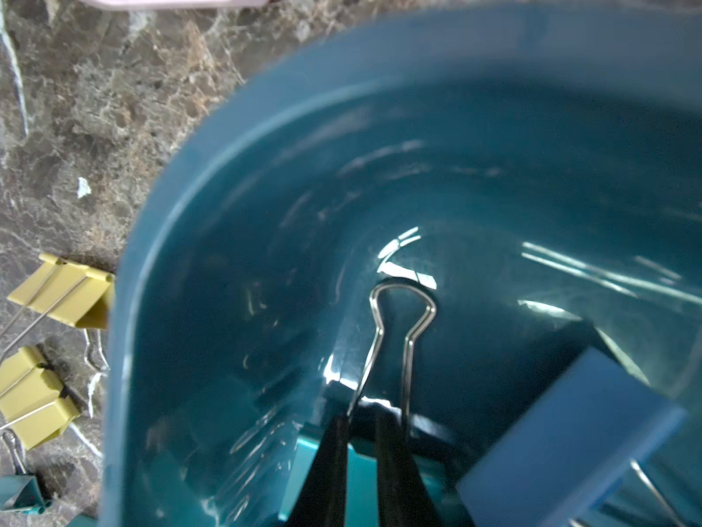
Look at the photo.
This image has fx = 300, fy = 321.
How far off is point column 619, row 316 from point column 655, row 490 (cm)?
5.0 cm

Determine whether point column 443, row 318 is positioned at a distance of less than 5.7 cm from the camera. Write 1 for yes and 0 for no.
0

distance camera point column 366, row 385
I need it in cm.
10.6 cm

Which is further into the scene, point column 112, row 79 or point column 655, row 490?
Point column 112, row 79

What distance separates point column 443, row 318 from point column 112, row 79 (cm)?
16.0 cm

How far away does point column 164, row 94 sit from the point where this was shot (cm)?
11.9 cm

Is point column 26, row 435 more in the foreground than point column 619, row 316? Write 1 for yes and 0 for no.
0

